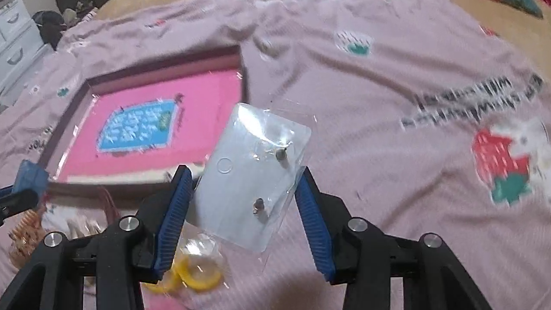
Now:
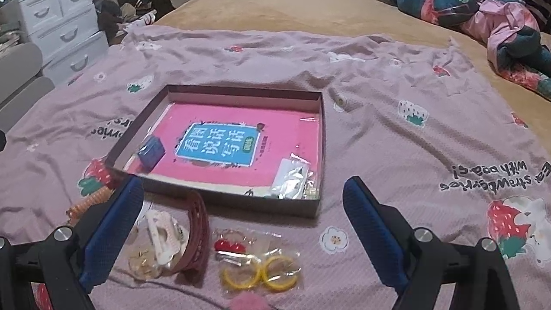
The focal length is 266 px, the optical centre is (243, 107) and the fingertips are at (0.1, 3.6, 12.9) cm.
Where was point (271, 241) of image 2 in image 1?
[188, 231]
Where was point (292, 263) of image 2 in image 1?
[214, 254]
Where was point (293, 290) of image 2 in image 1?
[219, 288]
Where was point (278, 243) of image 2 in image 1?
[196, 232]
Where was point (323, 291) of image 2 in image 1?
[257, 285]
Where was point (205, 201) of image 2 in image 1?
[115, 197]
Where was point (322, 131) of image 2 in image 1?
[243, 87]
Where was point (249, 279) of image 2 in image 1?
[164, 280]
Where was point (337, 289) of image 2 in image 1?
[274, 282]
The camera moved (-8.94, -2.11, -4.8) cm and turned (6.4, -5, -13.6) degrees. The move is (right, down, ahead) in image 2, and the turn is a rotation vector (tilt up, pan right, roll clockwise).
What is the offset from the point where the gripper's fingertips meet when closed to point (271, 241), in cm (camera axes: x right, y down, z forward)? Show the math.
In image 1: (188, 231)
Lens distortion: too large to triangulate
Estimated depth ≈ 25.3 cm
Right of the camera ≈ 3.0 cm
Down from the camera ≈ 14.1 cm
From the fingertips = (right, down, depth) - fingertips = (3.0, 14.1, 25.3) - (0.1, 3.6, 12.9) = (2.9, 10.5, 12.4) cm
If I closed now, would that point be between the fingertips? no
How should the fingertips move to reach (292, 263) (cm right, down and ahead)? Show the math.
In image 1: (214, 254)
Lens distortion: too large to triangulate
Estimated depth ≈ 23.4 cm
Right of the camera ≈ 5.1 cm
Down from the camera ≈ 15.9 cm
From the fingertips = (right, down, depth) - fingertips = (5.1, 15.9, 23.4) - (0.1, 3.6, 12.9) = (5.0, 12.3, 10.5) cm
If I closed now, would that point be between the fingertips? no
